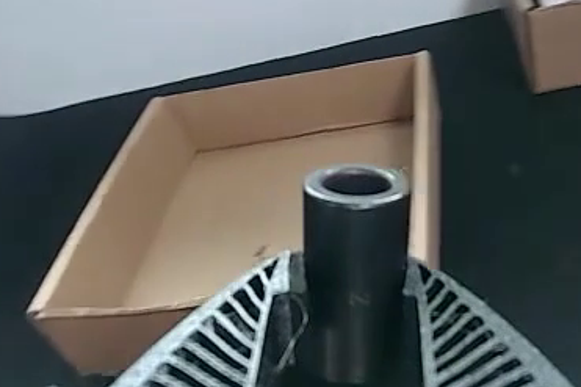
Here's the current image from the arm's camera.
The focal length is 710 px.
From where this photo was taken, how far away is the short dark sleeve at pixel (356,248)? Round it. Reply in plain English. Close to 5 in.
